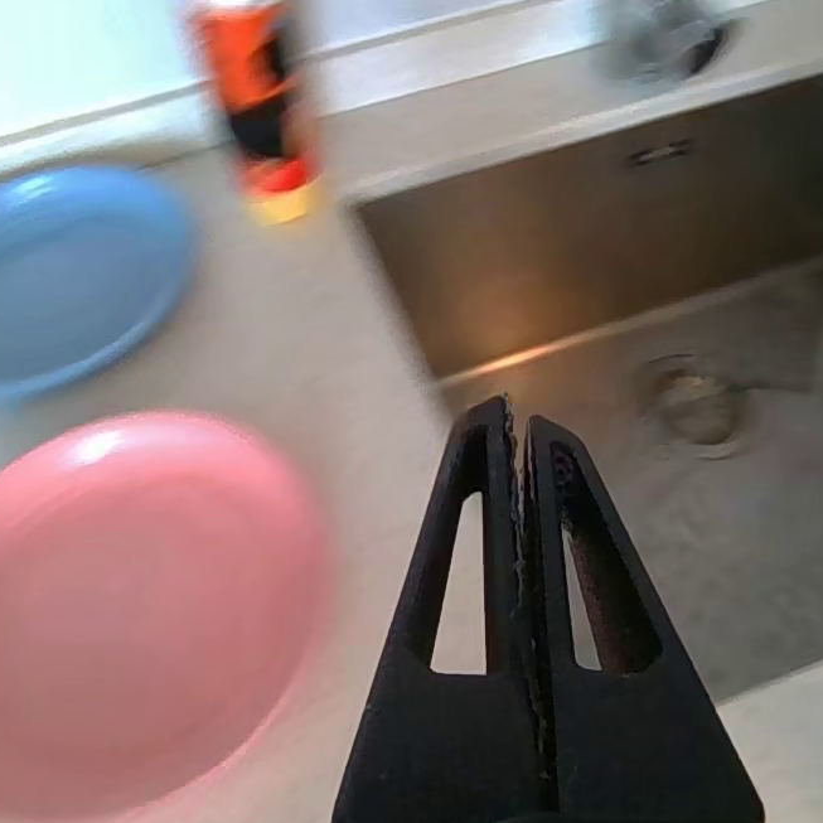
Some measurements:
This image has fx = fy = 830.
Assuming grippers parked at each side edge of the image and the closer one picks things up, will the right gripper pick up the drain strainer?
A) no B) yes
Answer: B)
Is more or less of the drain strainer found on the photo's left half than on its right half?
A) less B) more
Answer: A)
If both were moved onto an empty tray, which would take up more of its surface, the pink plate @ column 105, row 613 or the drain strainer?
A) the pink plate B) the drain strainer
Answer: A)
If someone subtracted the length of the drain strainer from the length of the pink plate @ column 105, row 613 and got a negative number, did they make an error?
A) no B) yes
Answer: B)
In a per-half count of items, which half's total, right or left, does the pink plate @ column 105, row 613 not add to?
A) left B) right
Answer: B)
